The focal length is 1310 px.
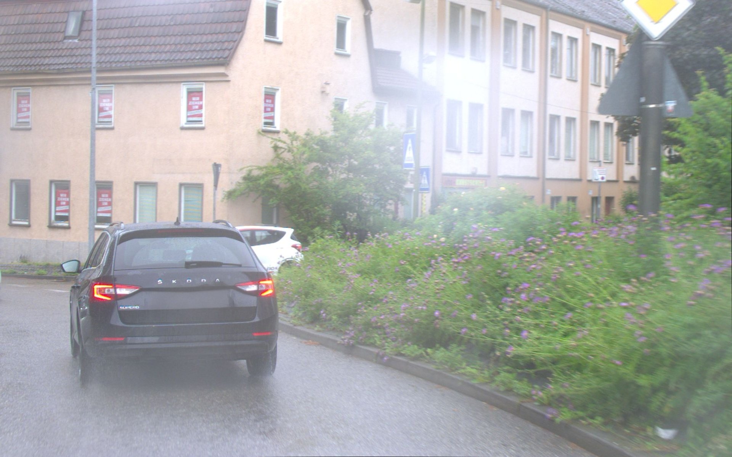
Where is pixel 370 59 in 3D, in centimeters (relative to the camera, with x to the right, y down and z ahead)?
(23, -557, 4460)

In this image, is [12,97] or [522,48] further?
[522,48]

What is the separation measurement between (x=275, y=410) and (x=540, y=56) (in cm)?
4819

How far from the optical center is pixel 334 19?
4260cm

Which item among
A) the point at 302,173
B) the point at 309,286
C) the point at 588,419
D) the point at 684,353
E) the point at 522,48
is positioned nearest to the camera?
the point at 684,353

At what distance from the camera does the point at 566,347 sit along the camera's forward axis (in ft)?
28.7

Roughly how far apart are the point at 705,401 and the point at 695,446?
0.33 meters

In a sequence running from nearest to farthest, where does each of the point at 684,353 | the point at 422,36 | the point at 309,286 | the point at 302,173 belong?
the point at 684,353, the point at 309,286, the point at 302,173, the point at 422,36

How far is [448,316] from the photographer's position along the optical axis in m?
12.5

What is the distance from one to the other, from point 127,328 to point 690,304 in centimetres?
475

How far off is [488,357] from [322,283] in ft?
22.7

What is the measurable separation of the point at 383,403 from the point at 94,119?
108ft

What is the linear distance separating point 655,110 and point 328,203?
48.2 ft

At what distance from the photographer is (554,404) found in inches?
362

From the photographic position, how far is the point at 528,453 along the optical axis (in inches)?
317

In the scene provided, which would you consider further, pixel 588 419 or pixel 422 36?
pixel 422 36

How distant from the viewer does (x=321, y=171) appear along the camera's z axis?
139 feet

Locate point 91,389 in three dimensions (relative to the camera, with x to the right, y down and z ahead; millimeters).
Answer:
(-2214, 1337, 10623)

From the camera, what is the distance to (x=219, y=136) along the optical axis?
1539 inches

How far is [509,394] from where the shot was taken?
990cm

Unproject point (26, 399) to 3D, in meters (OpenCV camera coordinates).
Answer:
(-2.80, 1.44, 10.82)

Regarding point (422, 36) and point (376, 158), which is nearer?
point (376, 158)

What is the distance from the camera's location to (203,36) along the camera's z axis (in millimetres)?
39822
